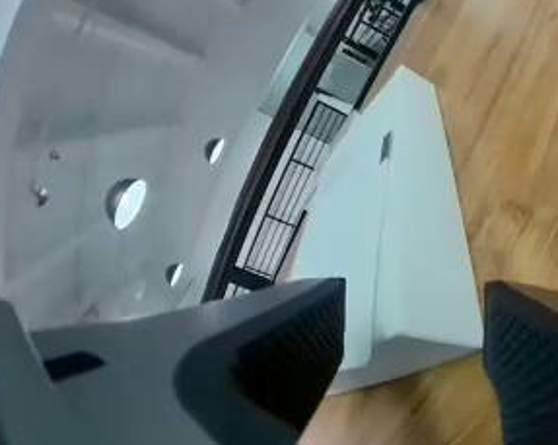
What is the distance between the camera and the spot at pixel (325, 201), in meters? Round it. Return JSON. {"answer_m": 0.29}
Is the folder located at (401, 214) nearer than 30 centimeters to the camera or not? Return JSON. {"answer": true}
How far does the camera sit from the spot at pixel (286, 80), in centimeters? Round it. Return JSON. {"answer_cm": 628}
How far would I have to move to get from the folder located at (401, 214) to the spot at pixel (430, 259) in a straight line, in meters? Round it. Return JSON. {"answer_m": 0.03}
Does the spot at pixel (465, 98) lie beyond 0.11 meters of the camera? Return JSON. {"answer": true}
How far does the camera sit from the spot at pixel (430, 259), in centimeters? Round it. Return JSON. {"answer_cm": 14}
